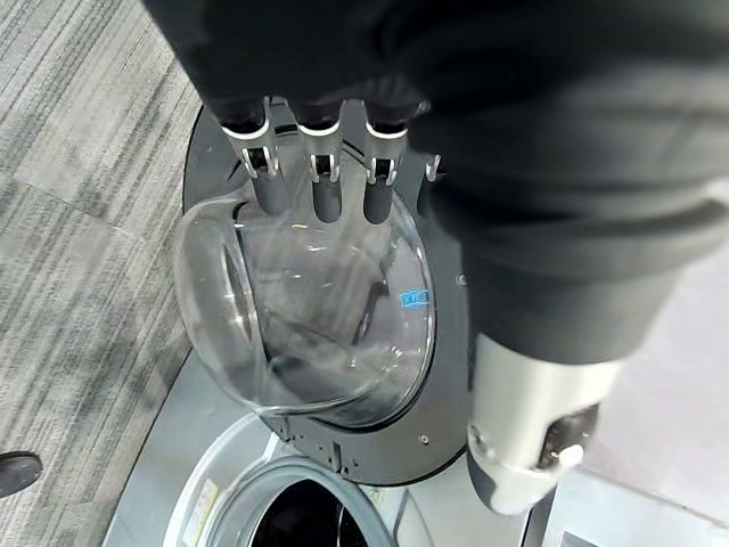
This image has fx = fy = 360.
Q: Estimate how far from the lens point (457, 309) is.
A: 11.3 inches from the camera.
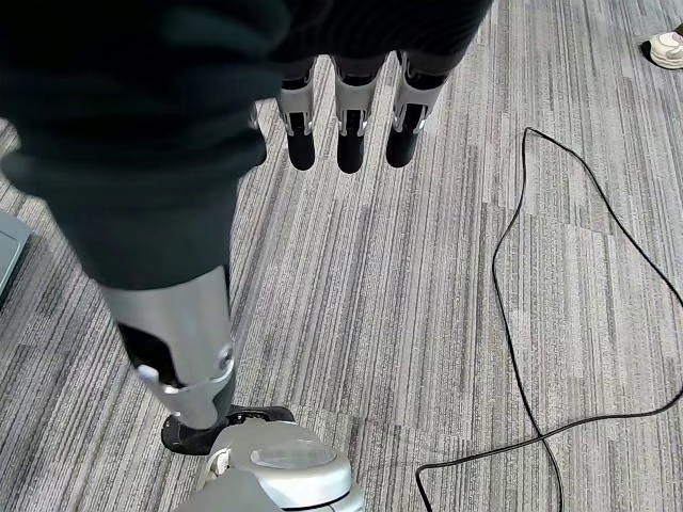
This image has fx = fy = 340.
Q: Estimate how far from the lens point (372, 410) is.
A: 21.5 inches from the camera.
